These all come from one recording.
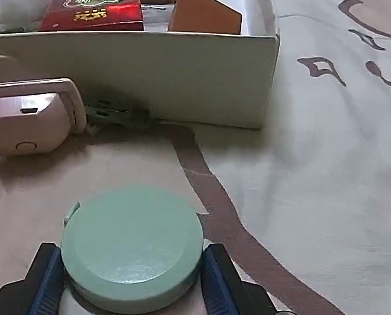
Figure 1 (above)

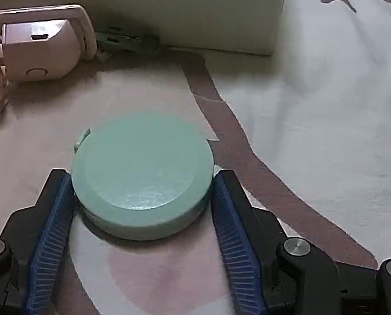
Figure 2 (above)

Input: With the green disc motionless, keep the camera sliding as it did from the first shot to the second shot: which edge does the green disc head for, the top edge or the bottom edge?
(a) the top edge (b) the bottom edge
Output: (a)
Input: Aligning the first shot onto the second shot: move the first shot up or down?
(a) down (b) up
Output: (b)
